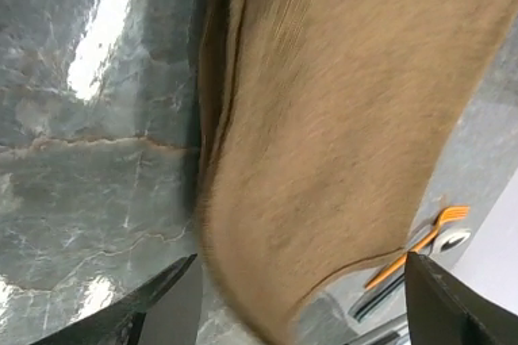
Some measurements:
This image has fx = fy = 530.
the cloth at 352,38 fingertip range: 0.114 m
